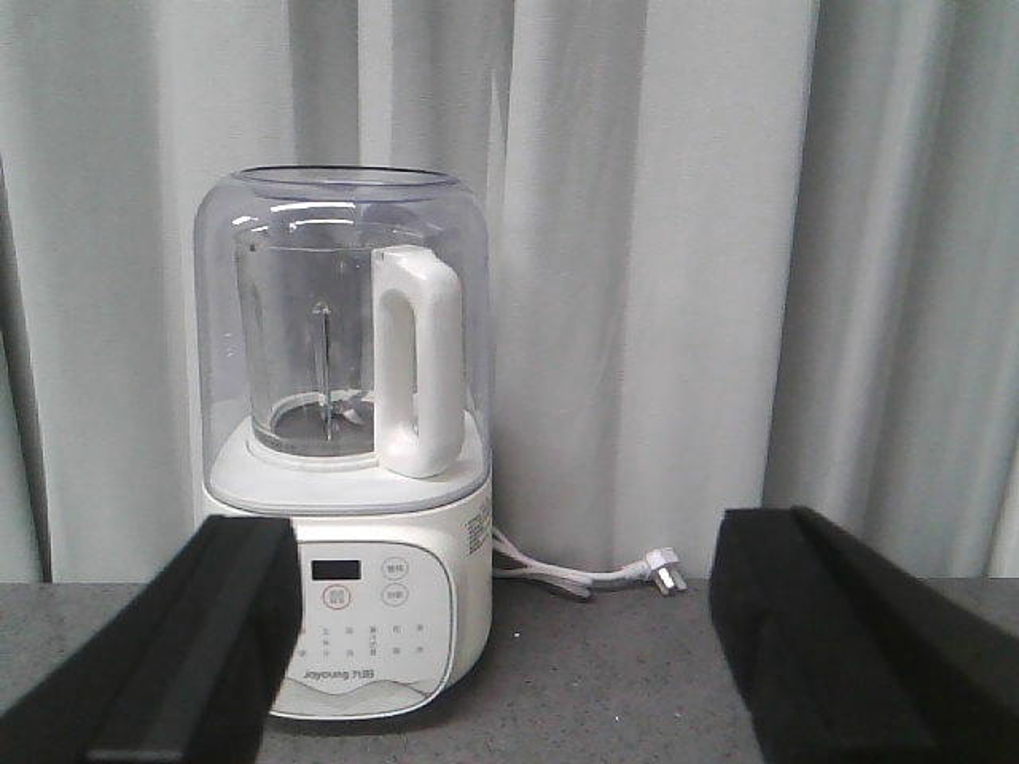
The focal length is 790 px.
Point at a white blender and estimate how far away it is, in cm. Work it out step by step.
Location: (390, 468)
Opposite edges: (202, 444), (488, 441)
Apparent size = √((488 − 202)² + (444 − 441)²) = 286 px
Physical size ≈ 20.5 cm
Distance = focal length × physical size / apparent size = 790 × 20.5 / 286 = 56.6 cm
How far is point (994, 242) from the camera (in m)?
0.68
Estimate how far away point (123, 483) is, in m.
0.68
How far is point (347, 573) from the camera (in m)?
0.50
